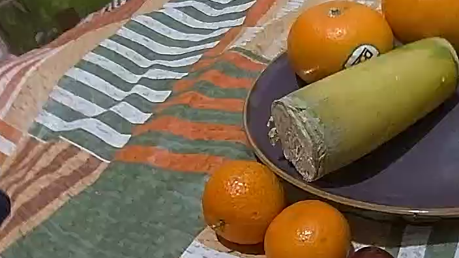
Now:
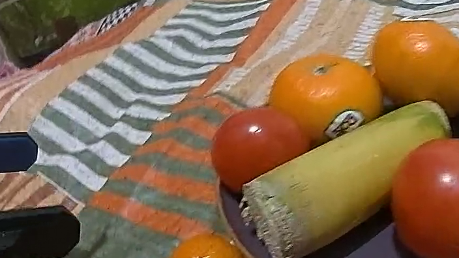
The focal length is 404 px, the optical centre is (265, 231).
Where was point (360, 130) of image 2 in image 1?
[379, 58]
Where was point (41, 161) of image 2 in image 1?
[61, 128]
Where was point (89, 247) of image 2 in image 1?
[118, 194]
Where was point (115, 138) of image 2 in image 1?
[135, 99]
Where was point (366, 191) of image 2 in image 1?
[390, 108]
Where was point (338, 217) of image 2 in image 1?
[368, 130]
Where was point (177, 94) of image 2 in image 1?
[193, 56]
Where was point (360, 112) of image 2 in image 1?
[375, 47]
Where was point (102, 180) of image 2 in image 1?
[125, 137]
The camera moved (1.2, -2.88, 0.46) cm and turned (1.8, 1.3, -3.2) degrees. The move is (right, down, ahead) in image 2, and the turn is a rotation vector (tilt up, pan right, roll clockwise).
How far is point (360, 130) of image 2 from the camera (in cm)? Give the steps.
Same point in image 1: (379, 58)
Lens distortion: too large to triangulate
Depth ≈ 17.6 cm
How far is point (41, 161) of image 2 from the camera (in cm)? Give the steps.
Same point in image 1: (61, 128)
Lens distortion: too large to triangulate
Depth ≈ 29.2 cm
